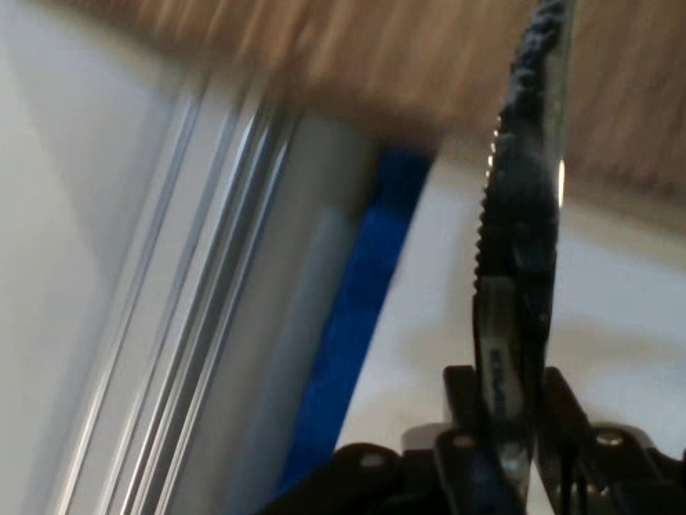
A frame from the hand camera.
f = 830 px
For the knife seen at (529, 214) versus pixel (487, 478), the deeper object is the knife seen at (529, 214).
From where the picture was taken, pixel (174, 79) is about 55.4 centimeters away.
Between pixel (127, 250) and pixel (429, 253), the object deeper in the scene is pixel (127, 250).
